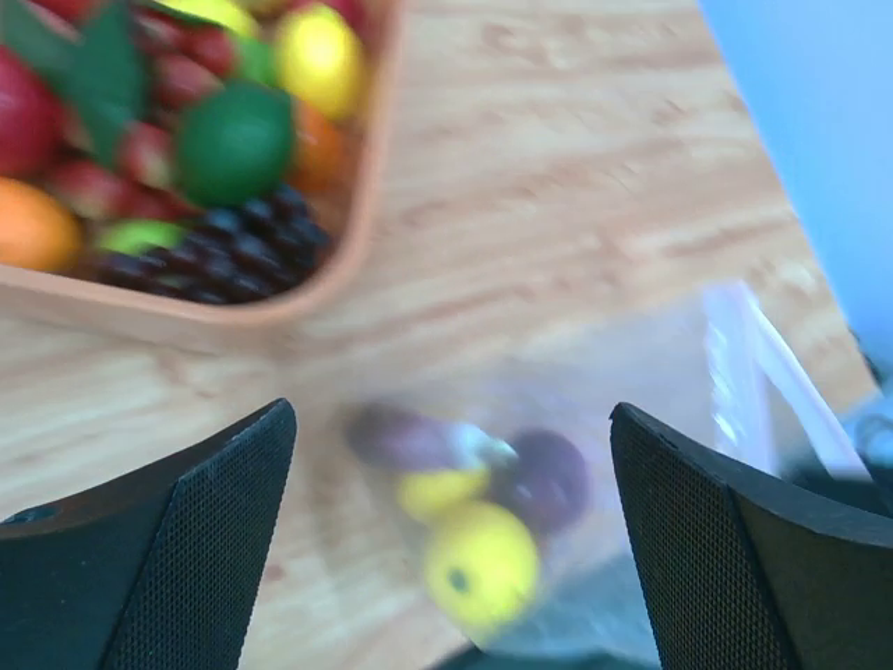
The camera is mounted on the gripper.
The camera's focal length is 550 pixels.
[request] Which half of a mirrored copy of this photo contains the red apple at column 29, row 108, right or left?
[reply] right
[request] To switch this shot from landscape to portrait, suppose you rotate it a quarter turn to the left, counterclockwise. Would the red apple at column 29, row 108 then sit above or below the round yellow fruit at column 482, row 557?
[reply] below
